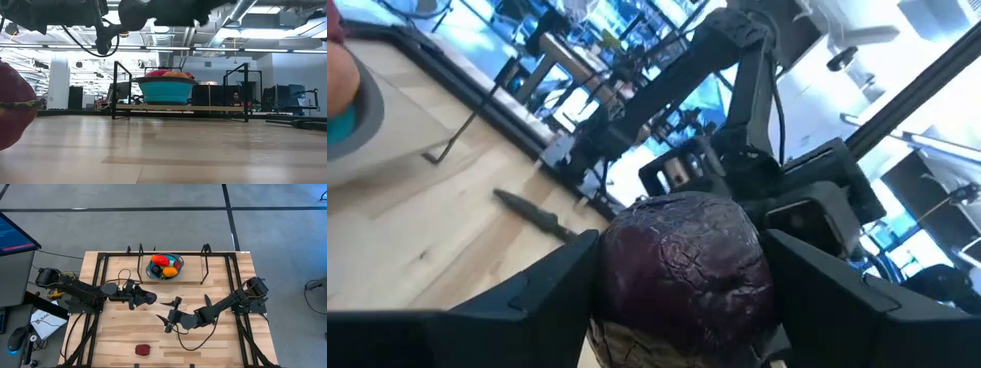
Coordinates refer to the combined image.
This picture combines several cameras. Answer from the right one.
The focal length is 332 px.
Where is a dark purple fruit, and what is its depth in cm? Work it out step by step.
Location: (687, 267)
Endpoints: (598, 280), (772, 280)
Apparent size = 772 - 598 = 174 px
Physical size ≈ 4.8 cm
Distance from the camera = focal length * physical size / apparent size = 332 * 4.8 / 174 = 9.2 cm
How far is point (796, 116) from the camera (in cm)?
385.9
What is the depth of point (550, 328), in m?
0.067
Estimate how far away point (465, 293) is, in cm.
31.9
